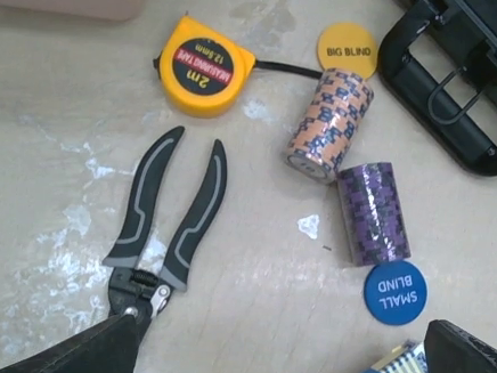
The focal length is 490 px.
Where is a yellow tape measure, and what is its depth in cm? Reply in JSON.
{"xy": [206, 65], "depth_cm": 32.8}
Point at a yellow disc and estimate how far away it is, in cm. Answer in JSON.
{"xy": [347, 42], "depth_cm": 37.2}
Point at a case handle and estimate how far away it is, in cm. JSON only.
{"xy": [421, 94], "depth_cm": 36.5}
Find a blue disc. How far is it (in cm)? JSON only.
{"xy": [393, 290], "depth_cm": 36.4}
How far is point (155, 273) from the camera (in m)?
0.328
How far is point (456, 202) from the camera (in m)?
0.386
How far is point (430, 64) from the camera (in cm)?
39.1
